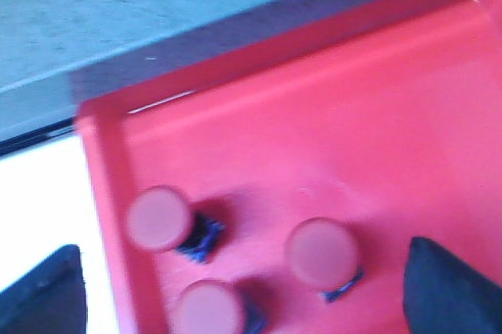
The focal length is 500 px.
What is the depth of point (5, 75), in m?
0.30
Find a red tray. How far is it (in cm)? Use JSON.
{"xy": [411, 113], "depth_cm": 35.4}
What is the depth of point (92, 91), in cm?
32.9
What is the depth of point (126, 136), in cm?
38.5
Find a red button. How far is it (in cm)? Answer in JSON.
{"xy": [161, 216], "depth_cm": 28.1}
